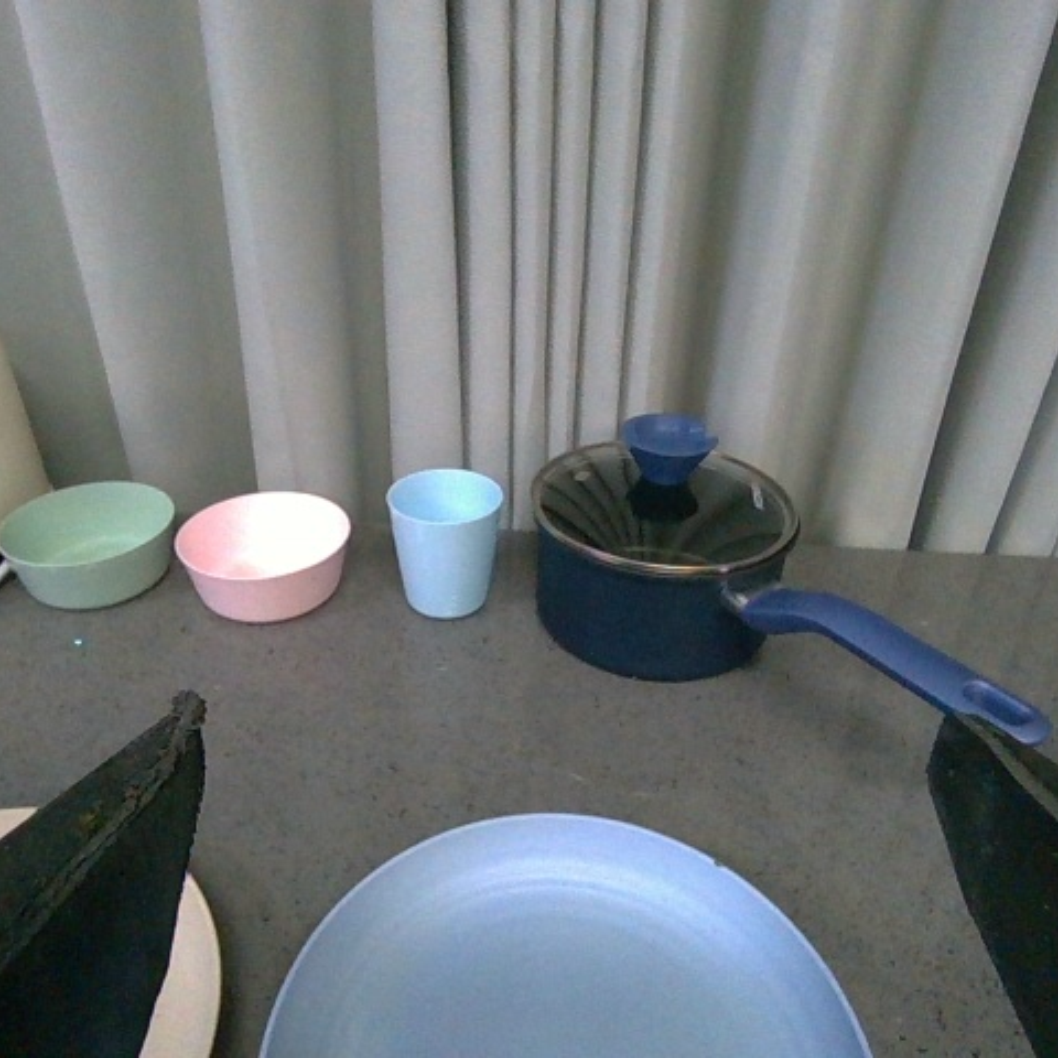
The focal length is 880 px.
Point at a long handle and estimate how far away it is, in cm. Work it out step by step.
Pixel: (871, 638)
Opposite edges: (757, 595), (1048, 721)
Apparent span = sqrt((1048 - 757)^2 + (721 - 595)^2) = 317 px
Real span: about 15.5 cm
Distance = focal length * real span / apparent span = 880 * 15.5 / 317 = 43.0 cm
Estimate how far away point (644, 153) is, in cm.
54.9
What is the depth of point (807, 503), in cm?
71.3
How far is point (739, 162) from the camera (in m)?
0.575
